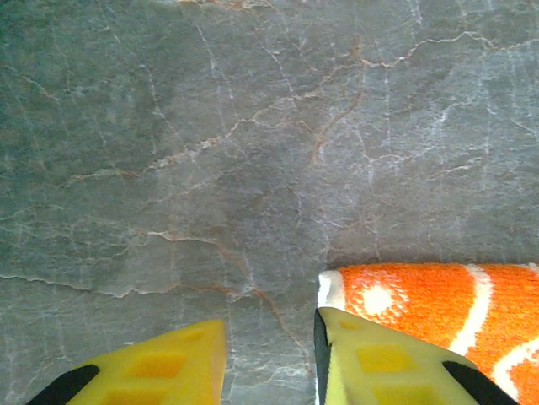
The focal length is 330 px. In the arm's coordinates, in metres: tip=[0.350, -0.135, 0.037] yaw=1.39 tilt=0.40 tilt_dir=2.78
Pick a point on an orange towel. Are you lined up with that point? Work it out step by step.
Orange towel: pixel (477, 311)
Spot straight below the gripper: (264, 295)
Gap right in the picture ≈ 0.071 m
Gap up in the picture ≈ -0.004 m
Picture right, in the arm's axes = (cos(yaw), sin(yaw)) = (cos(1.39), sin(1.39)) = (0.180, 0.984)
Picture up, in the arm's axes = (-sin(yaw), cos(yaw)) = (-0.984, 0.180)
Move = gap right × picture right + gap up × picture up = 0.071 × (0.180, 0.984) + (-0.004) × (-0.984, 0.180) = (0.017, 0.069) m
New position = tip + move = (0.350, -0.135) + (0.017, 0.069) = (0.367, -0.066) m
Length of the move = √(0.017² + 0.069²) = 0.071 m
Lined up (within 0.02 m)? 0.071 ≥ 0.02, so no
